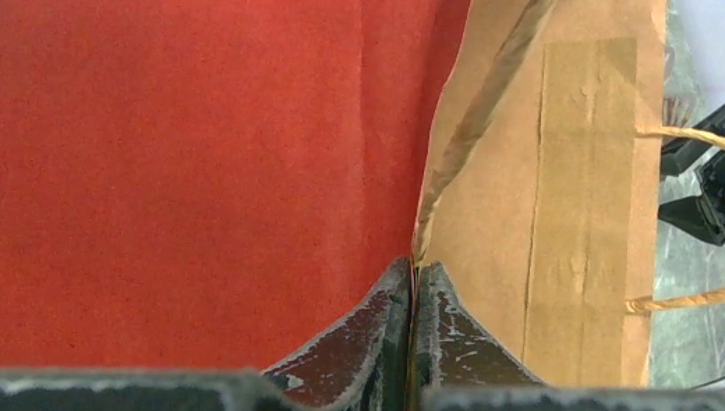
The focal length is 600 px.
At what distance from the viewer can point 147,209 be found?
29.8 cm

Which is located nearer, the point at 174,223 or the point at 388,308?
the point at 388,308

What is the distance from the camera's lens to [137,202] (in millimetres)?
298

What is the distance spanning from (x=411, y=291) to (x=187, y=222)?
0.652 ft

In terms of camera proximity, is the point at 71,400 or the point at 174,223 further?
the point at 174,223

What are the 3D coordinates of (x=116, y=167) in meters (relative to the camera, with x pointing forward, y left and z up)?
(0.299, 0.114, 0.018)

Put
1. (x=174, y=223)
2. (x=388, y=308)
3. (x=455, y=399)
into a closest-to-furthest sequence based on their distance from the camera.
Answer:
1. (x=455, y=399)
2. (x=388, y=308)
3. (x=174, y=223)

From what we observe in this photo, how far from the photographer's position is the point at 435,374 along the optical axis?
8.0 cm

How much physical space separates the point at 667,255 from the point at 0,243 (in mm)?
599

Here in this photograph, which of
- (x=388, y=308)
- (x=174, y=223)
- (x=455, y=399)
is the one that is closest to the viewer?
(x=455, y=399)

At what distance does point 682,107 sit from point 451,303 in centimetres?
75.2

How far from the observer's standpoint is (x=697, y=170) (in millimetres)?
523

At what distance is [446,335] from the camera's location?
0.309 feet

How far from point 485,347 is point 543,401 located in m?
0.058

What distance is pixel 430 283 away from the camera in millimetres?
122

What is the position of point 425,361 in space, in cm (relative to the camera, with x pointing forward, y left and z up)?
(8.5, -0.9, -2.2)

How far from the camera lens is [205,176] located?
0.988ft

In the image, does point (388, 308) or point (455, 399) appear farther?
point (388, 308)

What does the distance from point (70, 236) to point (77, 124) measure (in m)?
0.054

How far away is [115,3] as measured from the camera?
1.039 ft

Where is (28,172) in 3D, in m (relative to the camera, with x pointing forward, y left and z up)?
(0.297, 0.152, 0.015)

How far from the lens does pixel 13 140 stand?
0.301 metres
